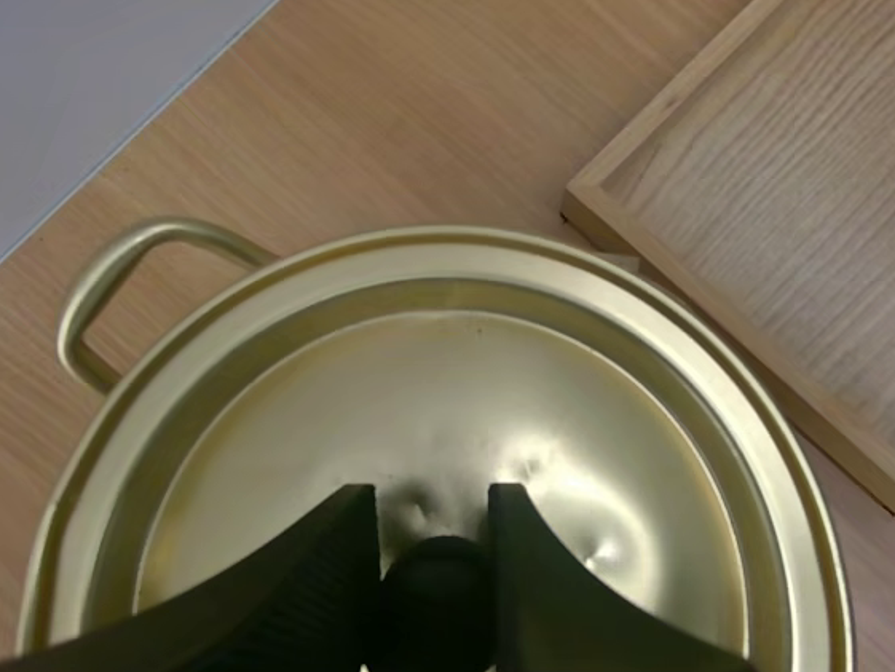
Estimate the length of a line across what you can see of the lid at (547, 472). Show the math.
Actual span ≈ 15.8 cm
Opposite edges: (96, 421), (822, 504)
Apparent span = √((822 − 96)² + (504 − 421)²) = 731 px
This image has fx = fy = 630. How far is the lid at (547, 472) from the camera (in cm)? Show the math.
Depth = focal length × actual span ÷ apparent span = 630 × 15.8 ÷ 731 = 13.6 cm
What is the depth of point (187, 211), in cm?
24.3
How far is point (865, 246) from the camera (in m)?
0.218
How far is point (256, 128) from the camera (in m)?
0.247
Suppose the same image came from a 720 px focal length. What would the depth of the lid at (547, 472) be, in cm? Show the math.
Depth = focal length × actual span ÷ apparent span = 720 × 15.8 ÷ 731 = 15.6 cm
